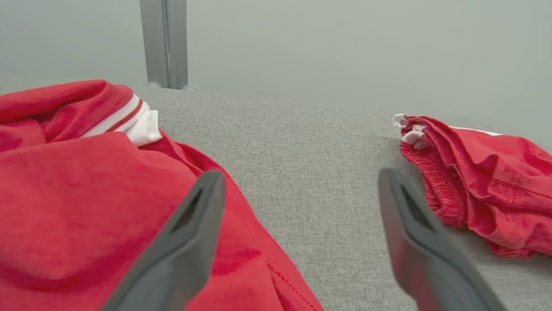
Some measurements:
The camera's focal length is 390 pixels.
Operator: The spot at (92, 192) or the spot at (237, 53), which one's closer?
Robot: spot at (92, 192)
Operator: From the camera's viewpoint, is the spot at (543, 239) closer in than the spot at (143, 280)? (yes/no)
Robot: no
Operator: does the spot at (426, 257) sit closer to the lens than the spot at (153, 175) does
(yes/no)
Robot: yes
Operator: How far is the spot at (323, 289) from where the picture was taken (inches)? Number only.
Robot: 8.7
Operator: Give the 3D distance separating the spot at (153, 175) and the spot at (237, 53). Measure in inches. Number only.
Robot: 21.4
